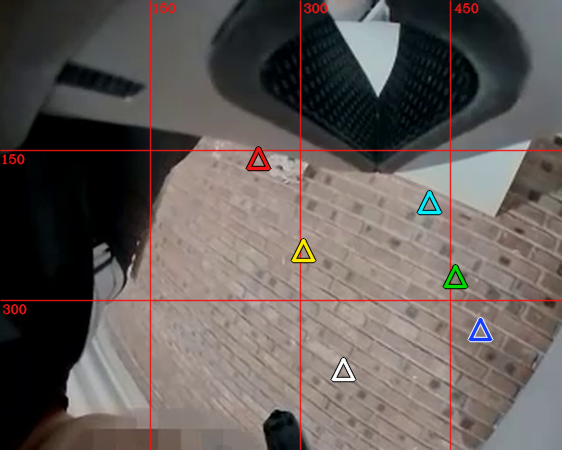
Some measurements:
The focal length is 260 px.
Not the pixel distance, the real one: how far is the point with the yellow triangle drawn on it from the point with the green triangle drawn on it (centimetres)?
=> 58.9
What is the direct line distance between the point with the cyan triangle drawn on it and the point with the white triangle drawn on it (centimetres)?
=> 67.2
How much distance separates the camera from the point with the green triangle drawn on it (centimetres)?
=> 68.8
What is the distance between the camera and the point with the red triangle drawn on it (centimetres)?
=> 136.5
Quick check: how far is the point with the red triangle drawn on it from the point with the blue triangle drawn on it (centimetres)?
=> 120.8
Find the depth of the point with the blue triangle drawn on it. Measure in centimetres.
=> 59.4
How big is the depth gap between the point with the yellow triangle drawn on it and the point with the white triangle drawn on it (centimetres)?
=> 23.4
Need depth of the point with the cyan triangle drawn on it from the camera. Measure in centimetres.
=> 80.7
